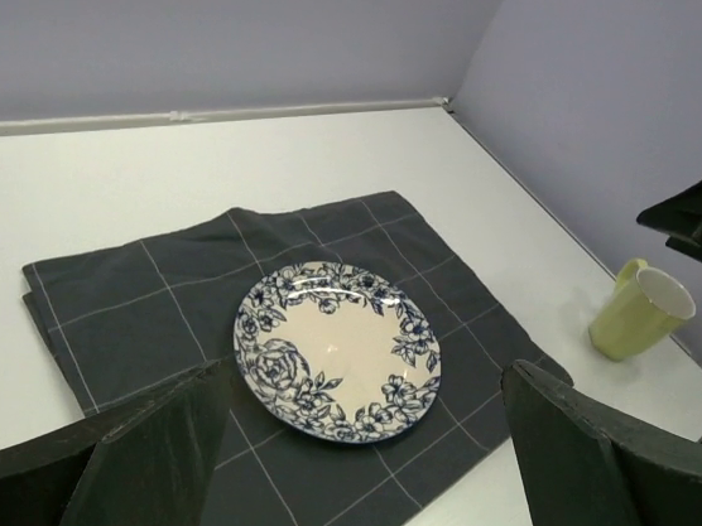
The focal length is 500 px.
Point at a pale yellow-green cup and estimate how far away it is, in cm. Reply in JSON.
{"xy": [650, 303], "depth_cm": 57.8}
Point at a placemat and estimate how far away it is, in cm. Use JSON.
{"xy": [128, 315], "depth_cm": 44.3}
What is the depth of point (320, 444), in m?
0.443
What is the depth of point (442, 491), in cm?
45.8
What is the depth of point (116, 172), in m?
0.557
